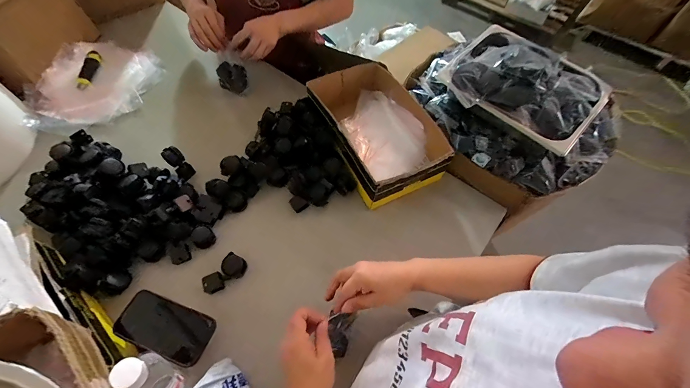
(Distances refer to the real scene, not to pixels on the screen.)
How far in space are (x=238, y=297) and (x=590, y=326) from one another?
53.1 centimetres

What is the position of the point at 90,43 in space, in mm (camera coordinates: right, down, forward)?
(-779, -460, 919)

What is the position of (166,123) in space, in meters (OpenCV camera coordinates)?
(-0.494, -0.195, 0.829)

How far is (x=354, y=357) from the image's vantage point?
577 millimetres

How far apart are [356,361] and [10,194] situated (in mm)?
849

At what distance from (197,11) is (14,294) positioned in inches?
26.81

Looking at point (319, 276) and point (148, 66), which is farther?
point (148, 66)

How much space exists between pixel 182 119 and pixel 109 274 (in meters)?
0.458

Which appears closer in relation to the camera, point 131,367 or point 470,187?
point 131,367

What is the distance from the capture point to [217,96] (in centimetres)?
88.1

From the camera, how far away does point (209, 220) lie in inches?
25.72

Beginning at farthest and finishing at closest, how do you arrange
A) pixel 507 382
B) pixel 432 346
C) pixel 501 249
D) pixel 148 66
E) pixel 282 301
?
pixel 501 249, pixel 148 66, pixel 282 301, pixel 432 346, pixel 507 382

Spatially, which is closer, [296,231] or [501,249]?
[296,231]

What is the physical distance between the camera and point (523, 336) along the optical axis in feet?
0.873

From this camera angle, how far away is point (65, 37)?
86.5 centimetres

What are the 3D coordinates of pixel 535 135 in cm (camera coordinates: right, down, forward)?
(39.8, -12.2, 62.6)

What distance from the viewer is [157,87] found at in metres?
0.888

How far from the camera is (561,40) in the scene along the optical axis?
2.204 metres

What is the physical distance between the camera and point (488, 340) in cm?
28.5

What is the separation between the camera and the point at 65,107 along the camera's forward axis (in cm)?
80.5

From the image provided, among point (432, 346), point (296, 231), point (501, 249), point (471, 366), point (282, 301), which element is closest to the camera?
point (471, 366)

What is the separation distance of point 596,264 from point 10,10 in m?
1.285

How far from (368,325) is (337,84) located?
611mm
